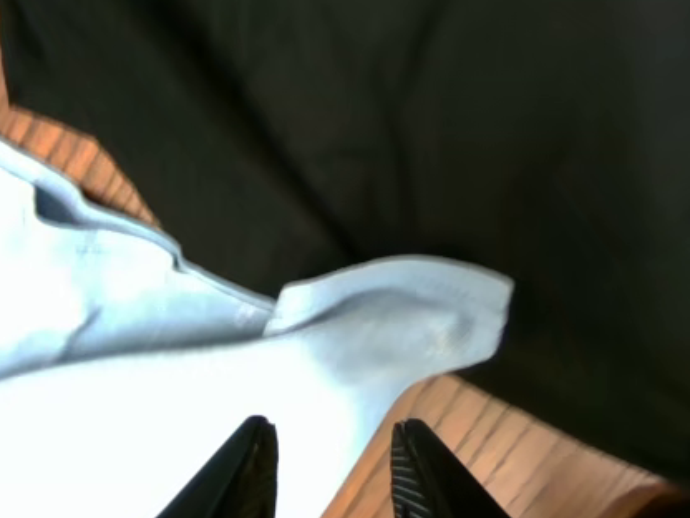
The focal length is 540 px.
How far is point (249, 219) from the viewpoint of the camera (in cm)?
19.0

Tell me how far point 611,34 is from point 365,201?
0.099m

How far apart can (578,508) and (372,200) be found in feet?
0.487

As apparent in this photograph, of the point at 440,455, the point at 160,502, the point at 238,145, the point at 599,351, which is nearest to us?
the point at 440,455

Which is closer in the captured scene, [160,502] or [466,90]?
[466,90]

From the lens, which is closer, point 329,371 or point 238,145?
point 238,145

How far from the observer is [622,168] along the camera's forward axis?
0.616 ft

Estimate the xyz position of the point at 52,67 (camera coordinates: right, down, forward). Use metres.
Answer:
(-0.103, -0.067, 0.184)

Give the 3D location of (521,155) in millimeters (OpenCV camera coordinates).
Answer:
(62, -36, 189)

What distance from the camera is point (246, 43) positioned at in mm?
189

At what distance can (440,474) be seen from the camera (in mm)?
71

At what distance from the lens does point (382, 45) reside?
7.30 inches

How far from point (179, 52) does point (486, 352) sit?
0.154 metres

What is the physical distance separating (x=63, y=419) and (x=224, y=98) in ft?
0.500

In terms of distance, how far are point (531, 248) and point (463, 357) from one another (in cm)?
4.7

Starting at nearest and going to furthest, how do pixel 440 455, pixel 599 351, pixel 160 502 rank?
1. pixel 440 455
2. pixel 599 351
3. pixel 160 502

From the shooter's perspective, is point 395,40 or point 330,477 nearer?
point 395,40

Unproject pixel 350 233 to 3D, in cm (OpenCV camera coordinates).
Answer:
(0.2, -1.0, 19.8)

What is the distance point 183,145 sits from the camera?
0.600ft

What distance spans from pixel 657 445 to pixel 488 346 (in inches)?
2.98

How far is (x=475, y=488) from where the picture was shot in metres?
0.066

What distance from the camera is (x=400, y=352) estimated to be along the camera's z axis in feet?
0.663

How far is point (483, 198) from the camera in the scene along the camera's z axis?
7.60 inches
